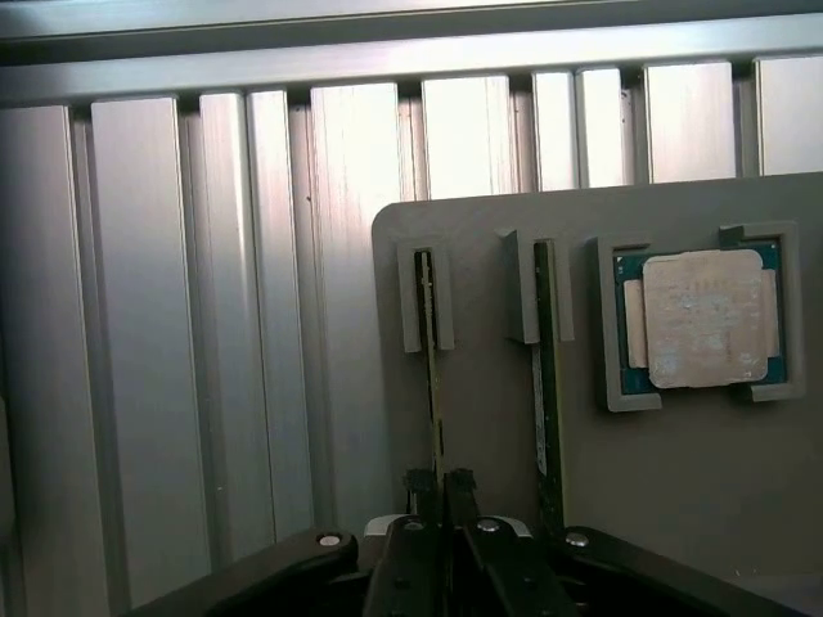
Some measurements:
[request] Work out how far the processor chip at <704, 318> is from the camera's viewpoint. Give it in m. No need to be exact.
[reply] 0.16 m
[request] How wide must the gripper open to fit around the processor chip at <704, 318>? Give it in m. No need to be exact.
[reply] 0.04 m
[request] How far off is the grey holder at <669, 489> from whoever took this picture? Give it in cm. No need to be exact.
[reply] 17 cm
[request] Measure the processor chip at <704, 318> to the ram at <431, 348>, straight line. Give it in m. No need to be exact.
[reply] 0.09 m
